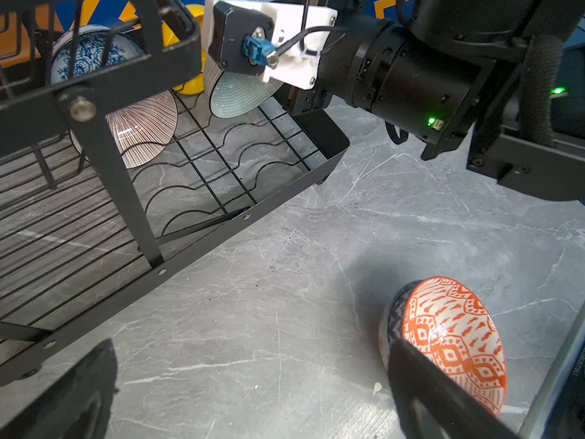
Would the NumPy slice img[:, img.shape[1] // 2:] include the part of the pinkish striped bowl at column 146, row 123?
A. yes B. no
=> B.
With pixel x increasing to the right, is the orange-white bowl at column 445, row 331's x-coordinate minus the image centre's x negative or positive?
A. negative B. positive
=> B.
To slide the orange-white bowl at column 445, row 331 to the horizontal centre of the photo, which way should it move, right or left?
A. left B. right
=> A.
